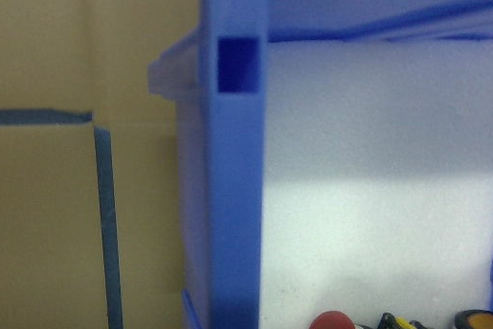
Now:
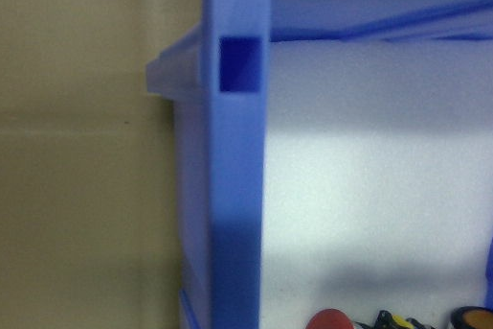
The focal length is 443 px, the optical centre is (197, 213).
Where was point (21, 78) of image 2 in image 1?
out of view
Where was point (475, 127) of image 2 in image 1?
out of view
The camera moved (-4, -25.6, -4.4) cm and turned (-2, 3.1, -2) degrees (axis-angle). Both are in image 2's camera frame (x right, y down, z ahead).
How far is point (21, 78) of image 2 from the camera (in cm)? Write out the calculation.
Same point in image 1: out of view, so can't triangulate
Depth ≈ 19.8 cm
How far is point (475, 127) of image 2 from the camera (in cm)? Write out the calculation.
Same point in image 1: out of view, so can't triangulate
Depth ≈ 22.9 cm
